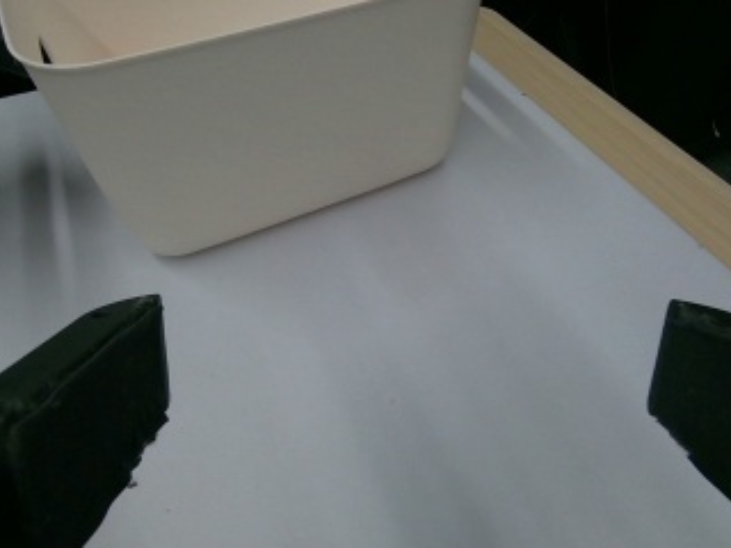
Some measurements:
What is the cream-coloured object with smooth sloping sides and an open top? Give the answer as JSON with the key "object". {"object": "storage bin"}
Tell me how far into the scene the bin at [252, 115] sits, measured from the camera. Reply in plain English. The z-distance from the camera to the bin at [252, 115] is 0.266 meters.
depth check: the surface at [416, 448] beyond the surface at [67, 272]? (Y/N) N
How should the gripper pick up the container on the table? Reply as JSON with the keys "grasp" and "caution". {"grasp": "pinch one wall at the top rim, with one finger inside and one outside", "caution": "grip gently so the thin wall does not bend, and keep it level while lifting"}
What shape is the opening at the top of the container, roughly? Rectangular with rounded corners
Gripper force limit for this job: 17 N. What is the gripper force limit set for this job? 17 N
Can you measure the bin at [252, 115] to the surface at [74, 122]? Reply in plain English. The distance separating the bin at [252, 115] and the surface at [74, 122] is roughly 0.086 meters.
